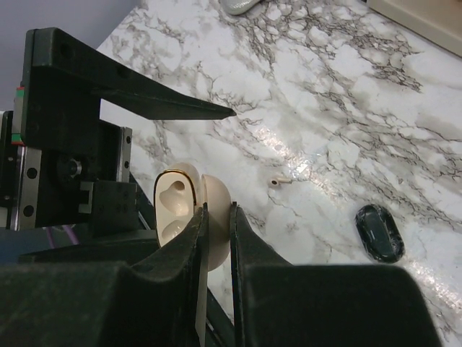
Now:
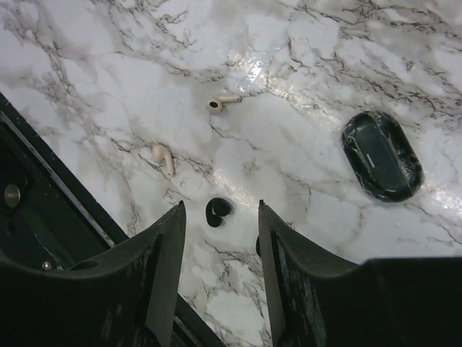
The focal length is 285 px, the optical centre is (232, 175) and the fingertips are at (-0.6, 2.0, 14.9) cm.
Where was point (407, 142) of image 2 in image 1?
[396, 227]
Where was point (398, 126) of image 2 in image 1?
[391, 216]
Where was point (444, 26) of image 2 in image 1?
[421, 162]
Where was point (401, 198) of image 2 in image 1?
[390, 261]
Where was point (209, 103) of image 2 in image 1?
[271, 181]
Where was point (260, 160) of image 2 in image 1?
[299, 223]
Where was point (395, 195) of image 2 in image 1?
[387, 259]
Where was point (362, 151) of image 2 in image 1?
[368, 228]
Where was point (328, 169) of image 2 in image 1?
[345, 237]
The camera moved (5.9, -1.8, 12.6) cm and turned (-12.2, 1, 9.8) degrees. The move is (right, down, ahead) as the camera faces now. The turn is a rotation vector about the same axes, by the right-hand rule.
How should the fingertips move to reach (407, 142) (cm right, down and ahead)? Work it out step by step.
Match in image 1: (396, 227)
Lens distortion: small, but there's too little parallax to triangulate reliably
Depth ≈ 18.8 cm
Right of the camera ≈ 11.7 cm
Down from the camera ≈ -2.2 cm
From the fingertips = (right, down, depth) - fingertips = (11.7, -2.2, 18.8) - (-0.6, 2.0, 14.9) = (12.3, -4.2, 3.9) cm
Between the fingers? no
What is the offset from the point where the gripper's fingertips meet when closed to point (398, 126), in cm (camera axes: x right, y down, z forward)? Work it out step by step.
Match in image 1: (391, 216)
Lens distortion: small, but there's too little parallax to triangulate reliably
Depth ≈ 18.9 cm
Right of the camera = (x - centre x) · depth / focal length = (398 - 232) · 18.9 / 285 = 11.0 cm
Down from the camera = (y - centre y) · depth / focal length = (126 - 175) · 18.9 / 285 = -3.2 cm
From the fingertips = (right, down, depth) - fingertips = (11.0, -3.2, 18.9) - (-0.6, 2.0, 14.9) = (11.6, -5.2, 4.0) cm
Between the fingers? no
